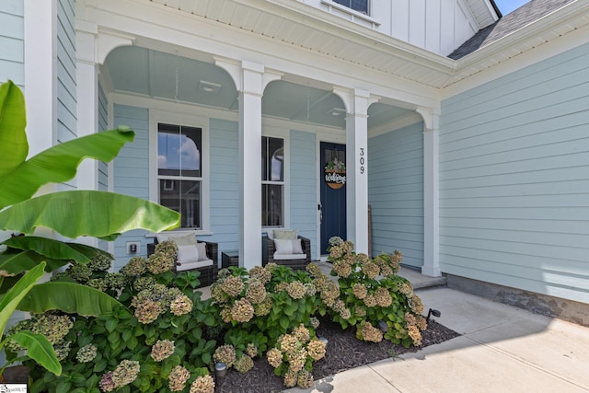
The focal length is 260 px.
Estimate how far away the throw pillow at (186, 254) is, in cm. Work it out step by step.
Edges: (177, 254), (198, 254)
Real size ≈ 31.3 cm
Size in the image = 198 − 177 = 21 px
Depth = focal length × real size / size in the image = 260 × 31.3 / 21 = 387.5 cm
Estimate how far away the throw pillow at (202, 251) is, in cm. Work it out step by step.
Edges: (200, 242), (203, 260)
Real size ≈ 28.8 cm
Size in the image = √((203 − 200)² + (260 − 242)²) = 18 px
Depth = focal length × real size / size in the image = 260 × 28.8 / 18 = 416.0 cm
